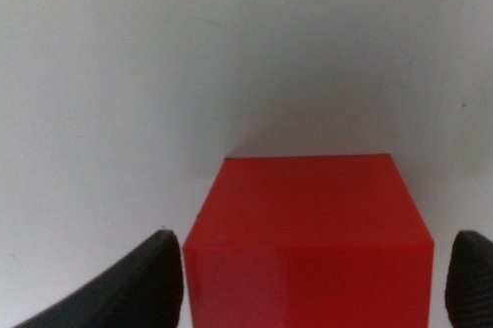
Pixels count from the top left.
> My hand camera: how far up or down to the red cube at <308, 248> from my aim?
About 2 cm up.
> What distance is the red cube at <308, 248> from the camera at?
I'd estimate 10 cm.
